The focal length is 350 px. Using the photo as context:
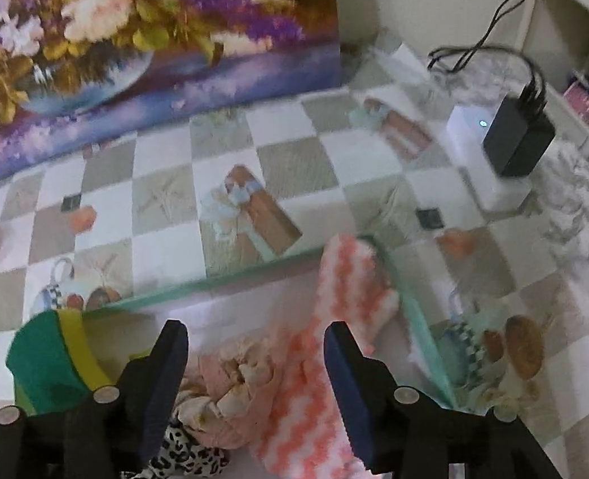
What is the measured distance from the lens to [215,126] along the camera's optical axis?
13.86 inches

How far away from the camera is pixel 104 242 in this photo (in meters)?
0.281

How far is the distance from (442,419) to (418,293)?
0.193 meters

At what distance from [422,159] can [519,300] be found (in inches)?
6.35

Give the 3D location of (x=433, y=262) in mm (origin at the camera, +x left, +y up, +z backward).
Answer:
(-114, -19, -268)

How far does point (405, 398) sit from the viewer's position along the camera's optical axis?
7.8 cm

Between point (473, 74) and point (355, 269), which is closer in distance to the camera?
point (355, 269)

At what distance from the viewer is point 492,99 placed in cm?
38.3

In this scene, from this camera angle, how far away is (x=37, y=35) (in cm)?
24.0

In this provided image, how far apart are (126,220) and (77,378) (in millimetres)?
161

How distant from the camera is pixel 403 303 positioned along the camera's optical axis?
23.1 centimetres

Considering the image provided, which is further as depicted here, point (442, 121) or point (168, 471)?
point (442, 121)

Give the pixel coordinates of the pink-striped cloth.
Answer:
(322, 382)

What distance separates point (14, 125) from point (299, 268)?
37.2 cm

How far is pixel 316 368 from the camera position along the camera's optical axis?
0.613 feet

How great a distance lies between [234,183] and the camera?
1.009 ft

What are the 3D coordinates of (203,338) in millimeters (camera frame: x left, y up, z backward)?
(64, -72, -238)

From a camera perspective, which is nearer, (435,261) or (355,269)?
(355,269)
